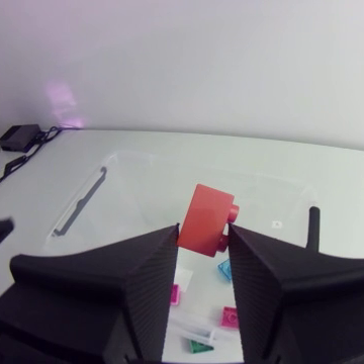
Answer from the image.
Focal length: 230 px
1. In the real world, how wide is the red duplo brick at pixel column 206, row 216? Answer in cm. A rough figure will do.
About 2 cm.
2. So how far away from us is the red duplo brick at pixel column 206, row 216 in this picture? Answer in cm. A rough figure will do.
About 11 cm.
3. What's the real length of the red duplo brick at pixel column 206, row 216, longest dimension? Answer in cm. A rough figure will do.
About 3 cm.
